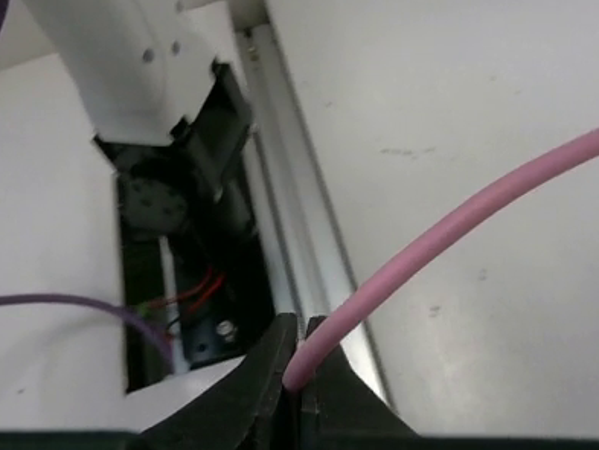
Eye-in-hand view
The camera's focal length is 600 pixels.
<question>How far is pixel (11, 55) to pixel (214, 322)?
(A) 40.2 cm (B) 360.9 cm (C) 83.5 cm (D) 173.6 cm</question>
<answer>A</answer>
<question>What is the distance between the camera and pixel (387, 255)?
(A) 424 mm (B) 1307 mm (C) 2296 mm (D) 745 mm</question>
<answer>A</answer>
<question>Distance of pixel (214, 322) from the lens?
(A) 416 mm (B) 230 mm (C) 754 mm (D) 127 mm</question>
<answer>A</answer>
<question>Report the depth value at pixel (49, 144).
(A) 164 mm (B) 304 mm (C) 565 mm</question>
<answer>C</answer>
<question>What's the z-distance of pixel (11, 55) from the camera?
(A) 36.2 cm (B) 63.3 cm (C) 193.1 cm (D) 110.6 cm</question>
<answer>B</answer>
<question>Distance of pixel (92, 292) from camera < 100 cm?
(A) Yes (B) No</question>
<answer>A</answer>
